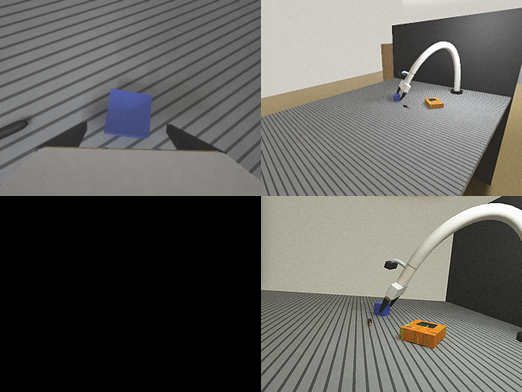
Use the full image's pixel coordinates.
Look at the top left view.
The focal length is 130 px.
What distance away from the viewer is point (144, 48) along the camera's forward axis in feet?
0.725

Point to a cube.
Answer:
(128, 114)

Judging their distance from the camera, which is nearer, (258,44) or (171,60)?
(171,60)

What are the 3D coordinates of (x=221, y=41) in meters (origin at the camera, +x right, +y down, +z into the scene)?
(0.167, -0.105, 0.259)

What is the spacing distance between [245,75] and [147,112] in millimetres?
213

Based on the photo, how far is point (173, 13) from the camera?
25.8 centimetres

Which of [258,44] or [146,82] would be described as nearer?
[146,82]

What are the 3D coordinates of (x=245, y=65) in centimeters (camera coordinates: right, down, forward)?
(20.2, -5.8, 25.1)

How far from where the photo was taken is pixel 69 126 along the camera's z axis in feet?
0.532

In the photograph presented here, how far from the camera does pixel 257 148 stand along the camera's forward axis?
0.670ft

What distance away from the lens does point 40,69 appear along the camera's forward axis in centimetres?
17.6

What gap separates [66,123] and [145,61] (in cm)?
14.8

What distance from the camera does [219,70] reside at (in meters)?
0.236

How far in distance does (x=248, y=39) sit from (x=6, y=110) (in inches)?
16.51

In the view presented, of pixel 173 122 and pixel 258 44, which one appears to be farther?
pixel 258 44

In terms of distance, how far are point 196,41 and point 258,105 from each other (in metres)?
0.144

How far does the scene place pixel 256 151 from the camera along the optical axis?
202 mm

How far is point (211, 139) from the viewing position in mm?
194
